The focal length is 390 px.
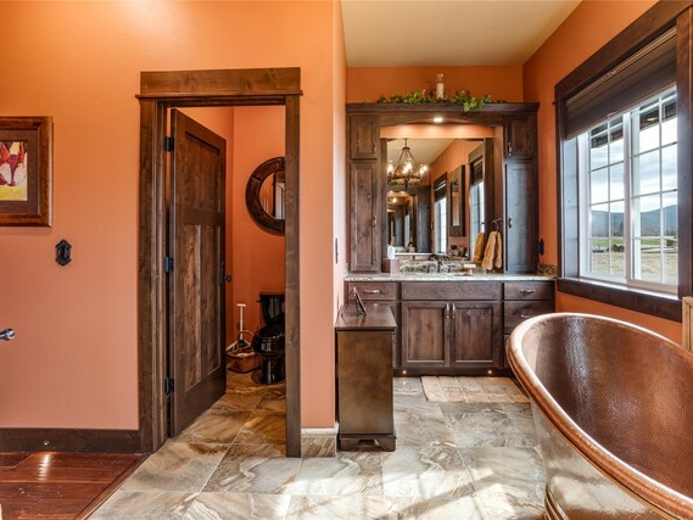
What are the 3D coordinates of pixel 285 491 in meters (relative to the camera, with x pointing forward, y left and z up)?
(1.90, 0.30, -1.13)

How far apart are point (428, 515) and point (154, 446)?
62.7 inches

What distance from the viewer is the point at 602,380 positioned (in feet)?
5.81

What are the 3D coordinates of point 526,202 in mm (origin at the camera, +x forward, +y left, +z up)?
(3604, -1709, 542)

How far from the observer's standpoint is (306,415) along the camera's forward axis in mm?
2232

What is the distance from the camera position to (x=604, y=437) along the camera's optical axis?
1719mm

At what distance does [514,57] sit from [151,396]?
13.8ft

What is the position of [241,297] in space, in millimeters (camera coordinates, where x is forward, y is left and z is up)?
(4162, 1117, -404)

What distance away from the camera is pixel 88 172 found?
7.52 ft

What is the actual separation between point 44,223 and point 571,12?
3962 millimetres

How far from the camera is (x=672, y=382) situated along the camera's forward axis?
1.55m

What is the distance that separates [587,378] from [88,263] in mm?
2755

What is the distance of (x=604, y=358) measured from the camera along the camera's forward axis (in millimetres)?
1786

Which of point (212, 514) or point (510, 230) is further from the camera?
point (510, 230)

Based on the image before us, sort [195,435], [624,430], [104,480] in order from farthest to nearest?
[195,435] → [104,480] → [624,430]

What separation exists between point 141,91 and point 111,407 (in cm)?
184

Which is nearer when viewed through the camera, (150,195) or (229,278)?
(150,195)

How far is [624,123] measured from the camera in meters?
2.60

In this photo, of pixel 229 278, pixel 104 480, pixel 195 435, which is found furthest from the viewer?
pixel 229 278

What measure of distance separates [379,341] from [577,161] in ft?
7.61

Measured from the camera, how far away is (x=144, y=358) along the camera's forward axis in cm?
228

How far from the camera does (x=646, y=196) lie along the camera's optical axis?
2.44 m

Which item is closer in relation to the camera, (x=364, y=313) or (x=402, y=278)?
(x=364, y=313)
